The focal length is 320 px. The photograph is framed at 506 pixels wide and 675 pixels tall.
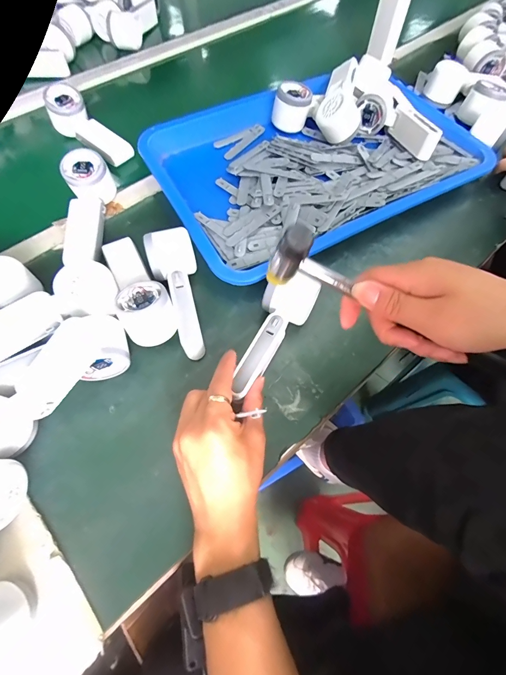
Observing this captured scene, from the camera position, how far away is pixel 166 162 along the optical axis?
0.516 meters

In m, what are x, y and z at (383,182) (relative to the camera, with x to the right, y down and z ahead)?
(0.191, -0.228, 0.465)

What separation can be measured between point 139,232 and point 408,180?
0.405 metres

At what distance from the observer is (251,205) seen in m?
0.455

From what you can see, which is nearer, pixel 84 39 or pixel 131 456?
pixel 131 456

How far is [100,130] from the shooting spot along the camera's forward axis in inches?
20.76

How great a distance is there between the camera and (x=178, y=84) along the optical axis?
1331mm

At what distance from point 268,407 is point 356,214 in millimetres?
293

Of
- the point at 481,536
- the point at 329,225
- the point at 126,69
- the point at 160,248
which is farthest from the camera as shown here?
the point at 126,69

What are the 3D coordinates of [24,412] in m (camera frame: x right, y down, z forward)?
(-0.224, 0.073, 0.309)

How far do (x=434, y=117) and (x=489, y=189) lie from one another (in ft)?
0.503

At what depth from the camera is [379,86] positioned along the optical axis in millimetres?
552

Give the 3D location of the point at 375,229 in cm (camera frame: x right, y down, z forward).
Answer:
(17.6, -15.4, 45.3)

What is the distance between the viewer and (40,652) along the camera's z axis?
0.255 meters

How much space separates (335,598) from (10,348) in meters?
0.692

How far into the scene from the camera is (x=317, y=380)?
360 mm

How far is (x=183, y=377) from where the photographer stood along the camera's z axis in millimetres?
364

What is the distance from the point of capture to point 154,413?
0.347 meters

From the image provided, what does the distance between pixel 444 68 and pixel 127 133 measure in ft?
4.138

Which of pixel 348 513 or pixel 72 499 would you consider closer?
pixel 72 499

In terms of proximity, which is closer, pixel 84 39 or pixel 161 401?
pixel 161 401

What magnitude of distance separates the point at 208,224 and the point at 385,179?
27.2 centimetres

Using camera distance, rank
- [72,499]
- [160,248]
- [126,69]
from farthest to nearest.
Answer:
[126,69]
[160,248]
[72,499]
